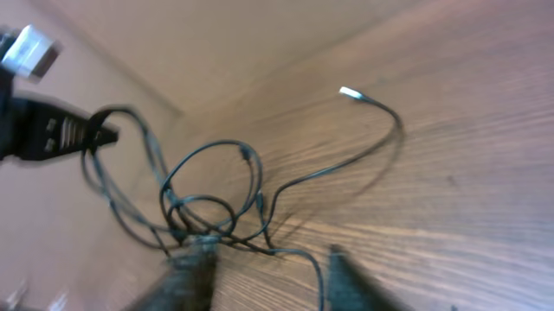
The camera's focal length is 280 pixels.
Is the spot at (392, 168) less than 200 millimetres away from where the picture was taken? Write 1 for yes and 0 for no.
0
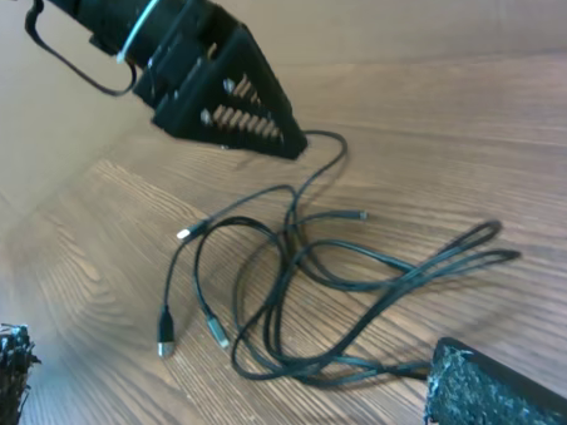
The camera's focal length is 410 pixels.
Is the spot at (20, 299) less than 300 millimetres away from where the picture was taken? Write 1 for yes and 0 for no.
0
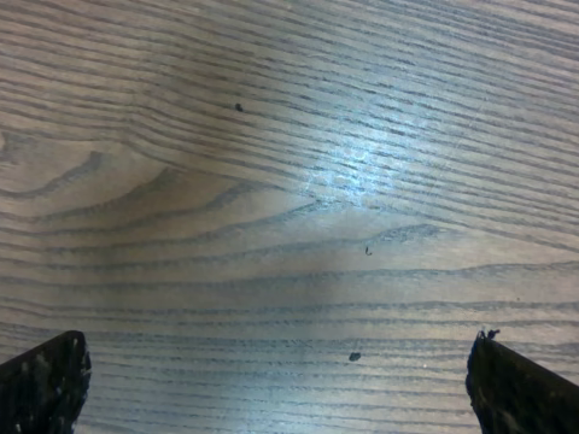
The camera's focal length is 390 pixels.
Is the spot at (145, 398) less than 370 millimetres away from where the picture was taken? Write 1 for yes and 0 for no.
1
